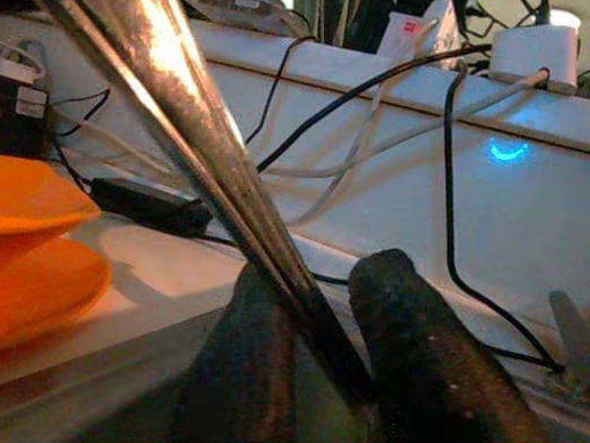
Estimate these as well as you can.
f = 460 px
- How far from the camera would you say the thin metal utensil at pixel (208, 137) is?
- 6.6 centimeters
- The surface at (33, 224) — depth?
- 20.2 centimeters
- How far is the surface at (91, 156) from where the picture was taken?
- 61.1 centimeters
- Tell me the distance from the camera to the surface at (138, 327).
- 27.9 centimeters
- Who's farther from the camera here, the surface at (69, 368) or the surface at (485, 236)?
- the surface at (485, 236)
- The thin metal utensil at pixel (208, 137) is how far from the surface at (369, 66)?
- 41.7 centimeters
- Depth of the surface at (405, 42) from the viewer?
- 45.2 centimeters
